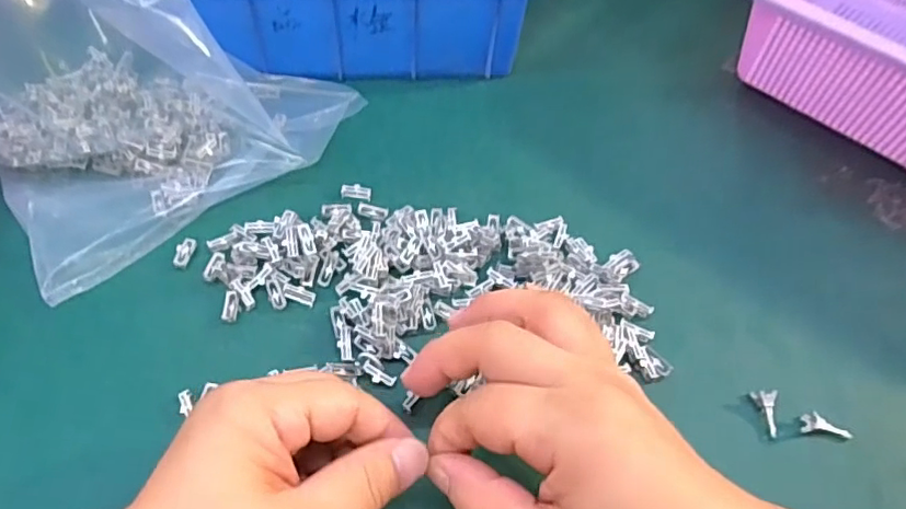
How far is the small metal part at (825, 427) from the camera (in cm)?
27.2
